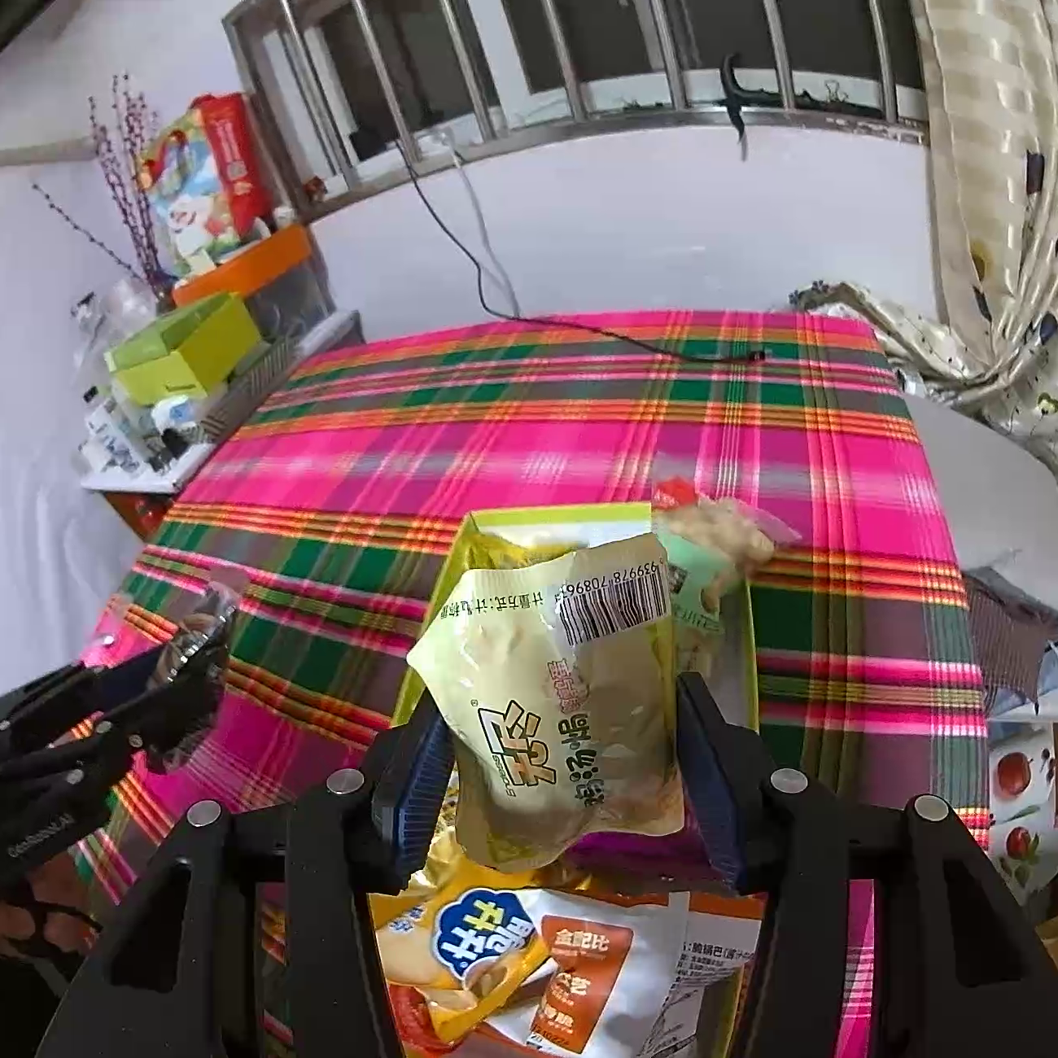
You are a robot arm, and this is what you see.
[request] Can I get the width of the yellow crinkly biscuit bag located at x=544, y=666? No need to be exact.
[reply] 0.05 m
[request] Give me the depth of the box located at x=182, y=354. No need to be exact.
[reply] 0.51 m
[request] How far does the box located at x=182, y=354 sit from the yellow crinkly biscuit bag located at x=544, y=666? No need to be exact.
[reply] 0.73 m
